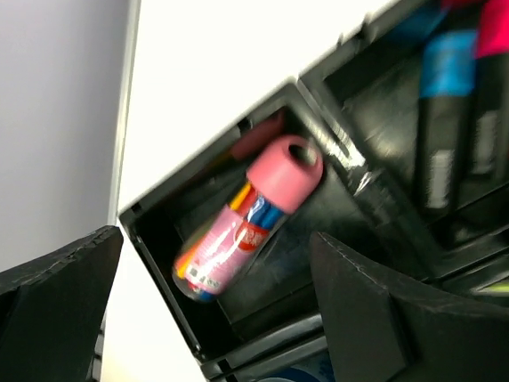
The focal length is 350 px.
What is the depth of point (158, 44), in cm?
30.6
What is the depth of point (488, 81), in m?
0.195
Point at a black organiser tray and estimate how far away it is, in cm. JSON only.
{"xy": [352, 103], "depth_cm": 24.1}
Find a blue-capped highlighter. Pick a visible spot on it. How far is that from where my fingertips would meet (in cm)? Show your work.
Where the fingertips would meet: pixel (212, 237), depth ≈ 14.9 cm
Blue-capped highlighter: pixel (447, 77), depth ≈ 20.4 cm
Ahead = object depth - fingertip depth = 20.4 - 14.9 = 5.5 cm
Right of the fingertips ≈ 13.6 cm
Down from the fingertips ≈ -8.8 cm
Total distance = √(ahead² + right² + down²) = √(5.5² + 13.6² + (-8.8)²) = 17.1 cm
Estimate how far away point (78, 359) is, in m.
0.111
